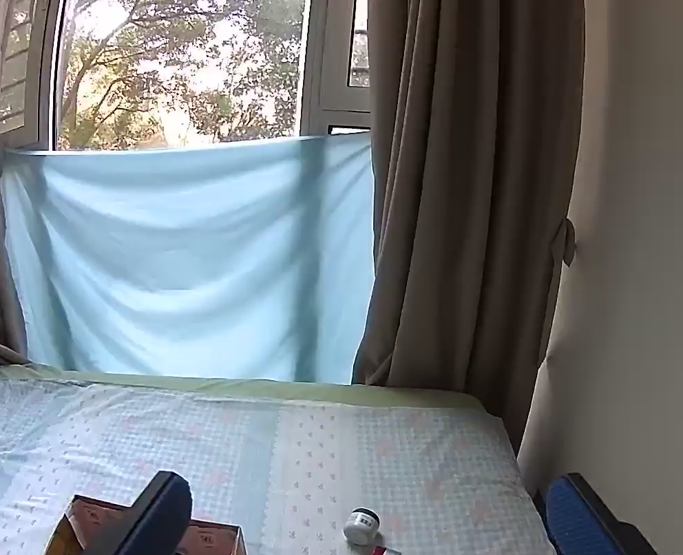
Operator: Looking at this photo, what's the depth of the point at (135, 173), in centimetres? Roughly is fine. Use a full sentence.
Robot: From the viewpoint of this photo, the point at (135, 173) is 114 centimetres away.
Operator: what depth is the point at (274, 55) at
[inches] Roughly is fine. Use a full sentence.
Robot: From the lens, the point at (274, 55) is about 43 inches away.
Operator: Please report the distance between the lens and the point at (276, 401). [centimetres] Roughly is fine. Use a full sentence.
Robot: The z-distance from the camera to the point at (276, 401) is 100 centimetres.
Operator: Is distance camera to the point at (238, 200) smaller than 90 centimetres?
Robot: No
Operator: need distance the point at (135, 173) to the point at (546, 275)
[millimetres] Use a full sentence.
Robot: From the point at (135, 173) to the point at (546, 275) it is 1166 millimetres.
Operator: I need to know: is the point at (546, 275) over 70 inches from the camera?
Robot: No
